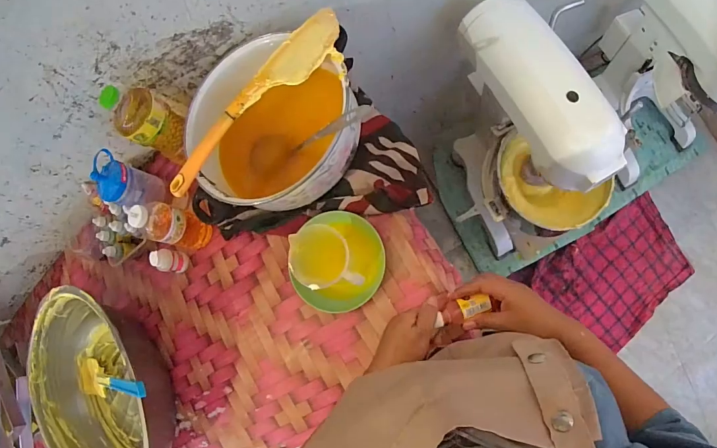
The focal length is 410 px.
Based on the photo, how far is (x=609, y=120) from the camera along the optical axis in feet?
1.888

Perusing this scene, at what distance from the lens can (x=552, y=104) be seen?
59.4 centimetres

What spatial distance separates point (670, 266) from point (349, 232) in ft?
3.900

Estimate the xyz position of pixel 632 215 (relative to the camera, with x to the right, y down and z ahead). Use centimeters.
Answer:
(90.2, -4.1, 112.3)

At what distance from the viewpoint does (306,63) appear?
50.8 cm

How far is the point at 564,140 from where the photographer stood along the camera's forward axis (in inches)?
23.67

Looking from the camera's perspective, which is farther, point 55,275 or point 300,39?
point 55,275

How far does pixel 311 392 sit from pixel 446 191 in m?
0.877

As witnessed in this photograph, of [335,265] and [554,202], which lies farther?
[554,202]

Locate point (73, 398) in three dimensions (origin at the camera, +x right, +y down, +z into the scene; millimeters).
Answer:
(-651, 358, 666)

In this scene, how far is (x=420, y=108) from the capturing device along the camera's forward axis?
110.7cm

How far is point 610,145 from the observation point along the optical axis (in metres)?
0.578

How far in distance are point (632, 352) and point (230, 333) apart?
1212mm

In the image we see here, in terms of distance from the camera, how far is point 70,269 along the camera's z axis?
761mm

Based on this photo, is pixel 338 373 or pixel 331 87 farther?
pixel 331 87

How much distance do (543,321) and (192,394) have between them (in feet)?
1.896

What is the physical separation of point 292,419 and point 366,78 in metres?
0.692

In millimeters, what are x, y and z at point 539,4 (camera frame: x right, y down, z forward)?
(423, -559, 827)

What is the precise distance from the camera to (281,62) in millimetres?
519

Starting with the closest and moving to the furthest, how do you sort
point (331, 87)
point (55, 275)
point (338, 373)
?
point (338, 373) < point (331, 87) < point (55, 275)

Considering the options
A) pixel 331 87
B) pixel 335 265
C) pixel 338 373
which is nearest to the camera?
pixel 335 265

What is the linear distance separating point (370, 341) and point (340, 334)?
0.046m

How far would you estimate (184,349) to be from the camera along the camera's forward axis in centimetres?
64.0
